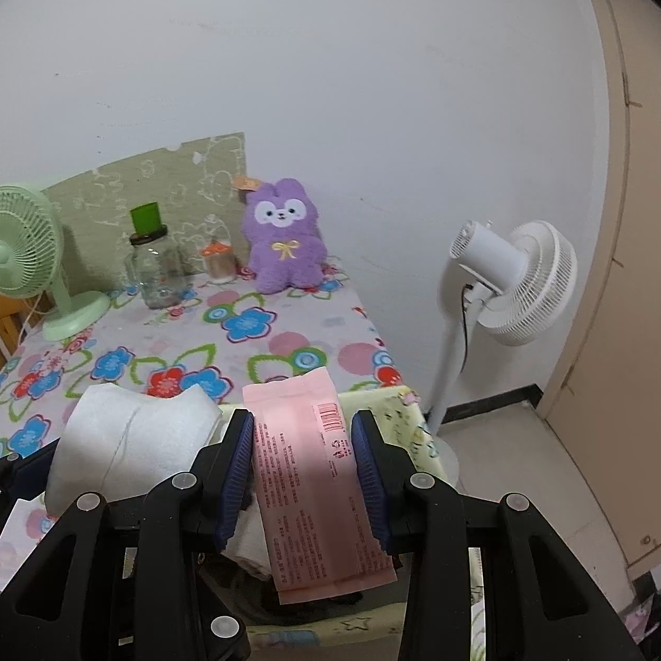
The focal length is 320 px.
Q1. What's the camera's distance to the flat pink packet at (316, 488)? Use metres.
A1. 0.103 metres

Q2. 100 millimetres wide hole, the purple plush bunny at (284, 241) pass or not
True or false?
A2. false

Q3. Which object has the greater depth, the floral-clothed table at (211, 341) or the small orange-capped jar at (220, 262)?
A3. the small orange-capped jar

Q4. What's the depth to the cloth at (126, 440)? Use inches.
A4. 4.4 inches

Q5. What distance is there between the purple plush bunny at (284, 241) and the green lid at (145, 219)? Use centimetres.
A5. 24.3 centimetres

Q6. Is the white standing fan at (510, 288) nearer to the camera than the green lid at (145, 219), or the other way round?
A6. the green lid

